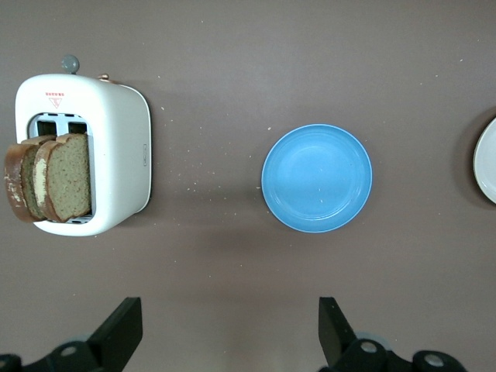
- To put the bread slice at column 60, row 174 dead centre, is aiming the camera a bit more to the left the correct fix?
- yes
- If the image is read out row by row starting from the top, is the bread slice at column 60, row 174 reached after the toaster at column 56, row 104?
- yes
